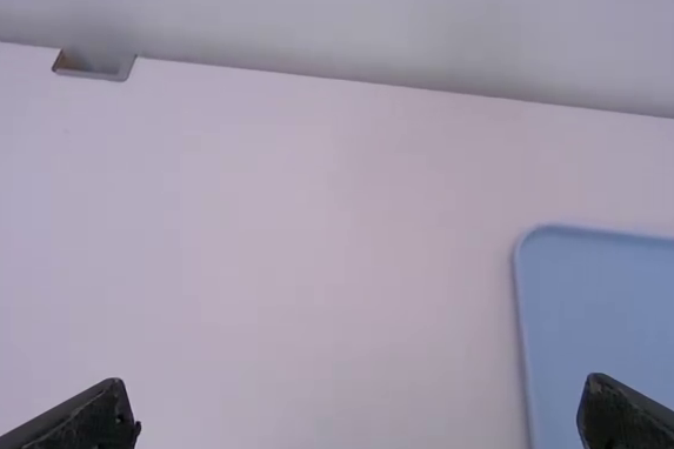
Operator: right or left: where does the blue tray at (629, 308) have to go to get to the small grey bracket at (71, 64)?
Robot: left
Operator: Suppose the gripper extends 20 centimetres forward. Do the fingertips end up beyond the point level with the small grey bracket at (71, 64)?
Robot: No
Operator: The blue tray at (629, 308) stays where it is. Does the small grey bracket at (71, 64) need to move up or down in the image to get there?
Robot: down
